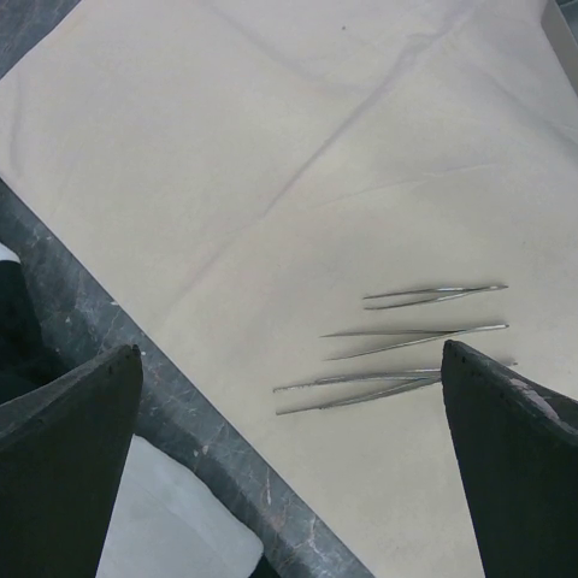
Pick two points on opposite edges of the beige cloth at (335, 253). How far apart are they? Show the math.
Physical size ≈ 37.7 cm
Endpoints: (197, 385), (549, 50)
Apparent size = √((549 - 197)² + (385 - 50)²) = 486 px
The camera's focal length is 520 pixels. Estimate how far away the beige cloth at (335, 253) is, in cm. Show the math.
Distance = focal length × physical size / apparent size = 520 × 37.7 / 486 = 40.3 cm
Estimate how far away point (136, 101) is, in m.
0.46
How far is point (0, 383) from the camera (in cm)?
31.7
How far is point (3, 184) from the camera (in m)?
0.48
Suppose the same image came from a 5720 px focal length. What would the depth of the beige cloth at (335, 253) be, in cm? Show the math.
Distance = focal length × physical size / apparent size = 5720 × 37.7 / 486 = 443.7 cm
